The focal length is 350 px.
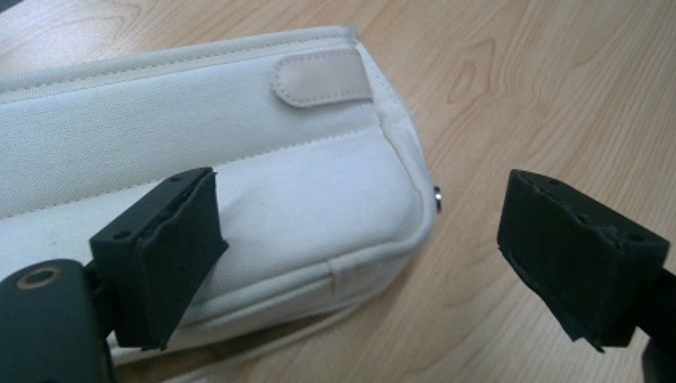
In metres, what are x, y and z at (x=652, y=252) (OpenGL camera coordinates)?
(0.057, -0.011, -0.062)

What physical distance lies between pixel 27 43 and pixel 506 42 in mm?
262

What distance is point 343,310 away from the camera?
136 mm

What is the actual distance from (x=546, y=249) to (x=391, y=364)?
0.247 feet

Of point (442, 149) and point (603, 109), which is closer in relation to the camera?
point (442, 149)

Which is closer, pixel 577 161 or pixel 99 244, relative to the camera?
pixel 99 244

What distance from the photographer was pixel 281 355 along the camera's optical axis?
5.00 inches

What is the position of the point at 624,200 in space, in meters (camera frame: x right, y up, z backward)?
(0.141, -0.004, -0.170)

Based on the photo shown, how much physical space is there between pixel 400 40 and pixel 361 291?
14.5 cm

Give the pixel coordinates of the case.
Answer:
(263,126)

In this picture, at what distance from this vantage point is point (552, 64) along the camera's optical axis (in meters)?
0.204

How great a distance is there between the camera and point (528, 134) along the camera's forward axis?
7.11 inches

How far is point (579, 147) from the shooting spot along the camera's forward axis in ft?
0.591

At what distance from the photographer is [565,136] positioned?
0.183 m

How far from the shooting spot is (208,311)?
99 mm

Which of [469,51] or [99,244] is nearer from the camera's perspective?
[99,244]

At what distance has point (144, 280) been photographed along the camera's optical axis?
0.217 ft

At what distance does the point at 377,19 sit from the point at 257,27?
70mm
